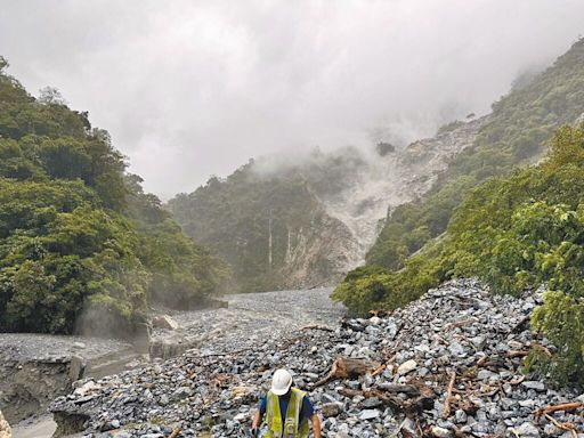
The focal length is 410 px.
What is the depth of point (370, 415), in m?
7.309
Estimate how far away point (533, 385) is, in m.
6.707
